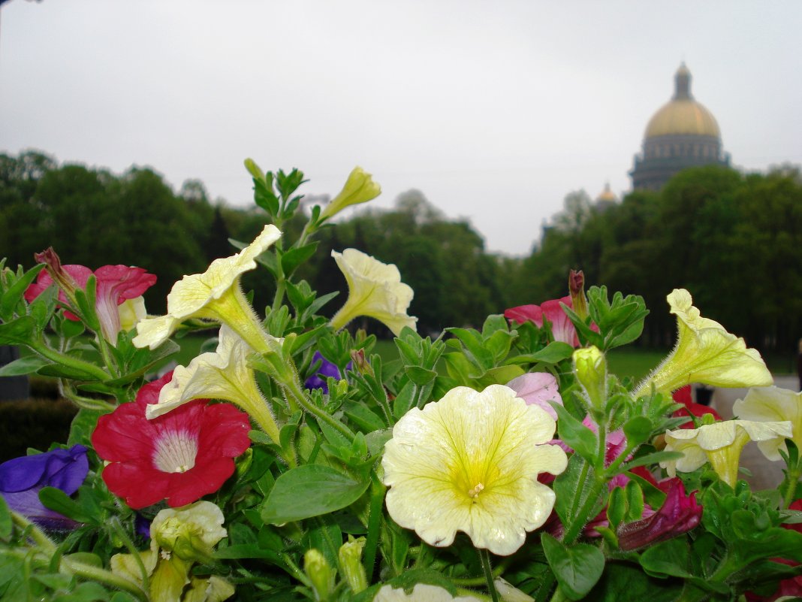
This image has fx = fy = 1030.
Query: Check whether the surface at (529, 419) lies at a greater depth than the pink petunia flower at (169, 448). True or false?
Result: false
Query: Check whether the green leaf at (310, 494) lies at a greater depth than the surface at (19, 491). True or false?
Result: false
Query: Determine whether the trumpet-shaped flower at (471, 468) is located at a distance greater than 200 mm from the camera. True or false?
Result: true
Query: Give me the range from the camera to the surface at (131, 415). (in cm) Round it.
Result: 50 cm
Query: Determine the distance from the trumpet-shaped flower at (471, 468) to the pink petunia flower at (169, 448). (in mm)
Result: 161 mm
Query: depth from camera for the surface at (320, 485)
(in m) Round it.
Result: 0.45 m
